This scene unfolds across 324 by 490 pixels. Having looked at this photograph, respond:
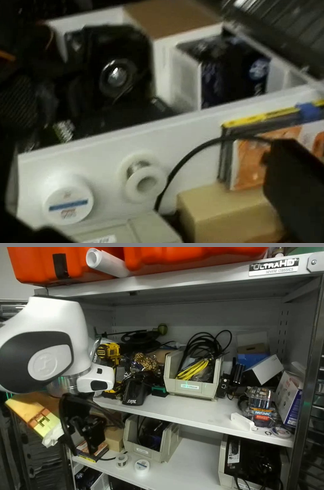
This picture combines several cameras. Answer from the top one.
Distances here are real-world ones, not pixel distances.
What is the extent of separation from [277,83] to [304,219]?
0.471 metres

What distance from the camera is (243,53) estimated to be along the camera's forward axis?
0.622m

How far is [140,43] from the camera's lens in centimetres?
69.0

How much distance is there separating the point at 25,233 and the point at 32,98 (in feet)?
1.961

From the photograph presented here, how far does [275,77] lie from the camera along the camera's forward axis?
0.605 meters

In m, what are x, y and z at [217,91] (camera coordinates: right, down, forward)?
(0.071, -0.039, 0.627)

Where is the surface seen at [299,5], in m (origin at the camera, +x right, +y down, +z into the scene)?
(0.167, -0.144, 0.616)

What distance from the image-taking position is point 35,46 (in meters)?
0.740

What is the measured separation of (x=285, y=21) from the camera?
620 mm

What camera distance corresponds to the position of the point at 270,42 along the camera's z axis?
1.991 ft

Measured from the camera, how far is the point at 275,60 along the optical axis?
1.949 ft

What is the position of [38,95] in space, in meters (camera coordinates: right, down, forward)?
(-0.184, -0.039, 0.662)

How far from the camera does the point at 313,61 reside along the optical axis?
0.553 metres

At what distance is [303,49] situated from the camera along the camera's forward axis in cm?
57.3
